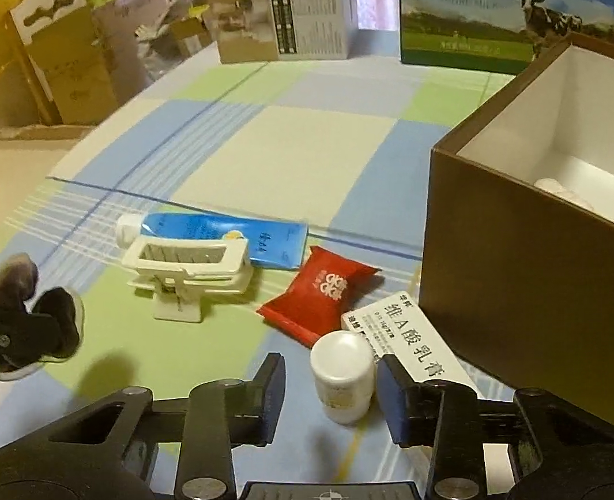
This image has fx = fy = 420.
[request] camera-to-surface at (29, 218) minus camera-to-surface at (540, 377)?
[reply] Roughly 19.3 cm.
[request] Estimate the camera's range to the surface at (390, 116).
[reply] The camera is 40.9 cm from the surface at (390, 116).
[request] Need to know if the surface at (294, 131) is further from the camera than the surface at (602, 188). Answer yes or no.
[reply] yes
